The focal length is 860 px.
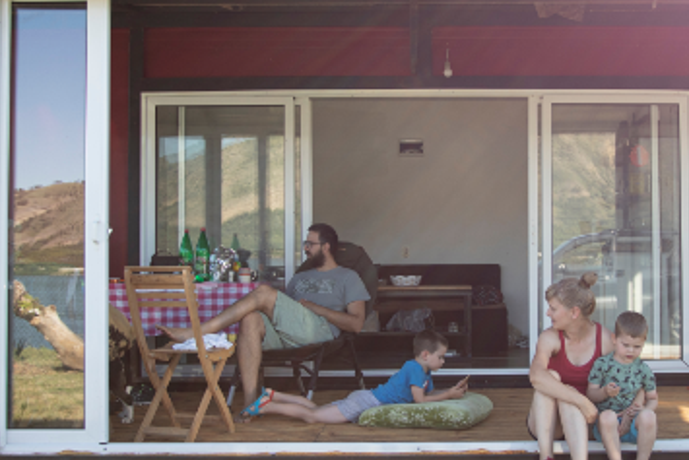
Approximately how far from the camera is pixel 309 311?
16.1 ft

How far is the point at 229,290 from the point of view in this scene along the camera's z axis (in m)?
4.83

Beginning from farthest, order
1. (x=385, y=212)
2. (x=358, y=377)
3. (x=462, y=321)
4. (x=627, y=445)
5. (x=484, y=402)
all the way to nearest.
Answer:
1. (x=385, y=212)
2. (x=462, y=321)
3. (x=358, y=377)
4. (x=484, y=402)
5. (x=627, y=445)

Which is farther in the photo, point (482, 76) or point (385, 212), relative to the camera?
point (385, 212)

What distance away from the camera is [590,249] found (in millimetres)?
5706

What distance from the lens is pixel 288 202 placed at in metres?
5.96

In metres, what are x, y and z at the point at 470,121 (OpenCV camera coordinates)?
(1.43, -1.22, 9.54)

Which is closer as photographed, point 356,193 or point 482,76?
point 482,76

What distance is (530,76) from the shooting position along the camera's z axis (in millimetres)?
5675

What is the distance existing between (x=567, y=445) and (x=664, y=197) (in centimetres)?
274

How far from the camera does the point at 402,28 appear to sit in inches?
227

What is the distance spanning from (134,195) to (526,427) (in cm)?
316

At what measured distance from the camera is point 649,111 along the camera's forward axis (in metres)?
5.72

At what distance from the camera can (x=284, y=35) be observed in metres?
5.90

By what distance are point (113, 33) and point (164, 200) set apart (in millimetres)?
1175

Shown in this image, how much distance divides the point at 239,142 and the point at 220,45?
67cm

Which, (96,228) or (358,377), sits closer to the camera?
(96,228)

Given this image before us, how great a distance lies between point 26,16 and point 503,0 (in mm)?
2191

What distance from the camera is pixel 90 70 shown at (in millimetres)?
3814

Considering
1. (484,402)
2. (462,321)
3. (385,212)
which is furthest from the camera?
(385,212)

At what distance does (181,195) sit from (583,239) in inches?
109

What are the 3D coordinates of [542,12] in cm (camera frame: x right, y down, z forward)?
(114, -125, 485)

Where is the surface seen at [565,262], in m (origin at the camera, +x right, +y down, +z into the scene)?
(1.51, 0.22, 5.67)
